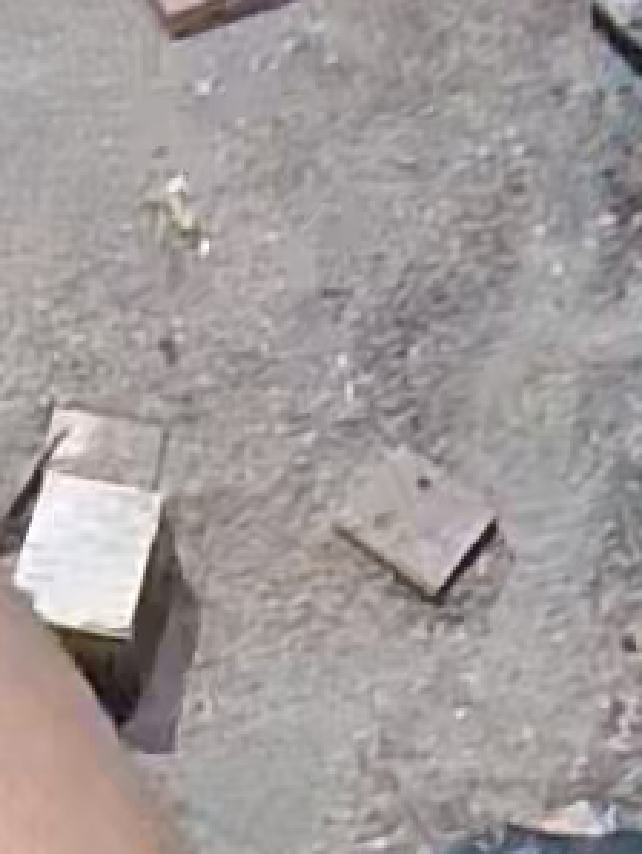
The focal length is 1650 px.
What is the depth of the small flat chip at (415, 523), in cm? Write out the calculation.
Endpoints: (356, 473), (472, 561)
True span ≈ 4.5 cm
Apparent span = sqrt((472 - 356)^2 + (561 - 473)^2) = 146 px
Depth = focal length * true span / apparent span = 1650 * 4.5 / 146 = 50.9 cm
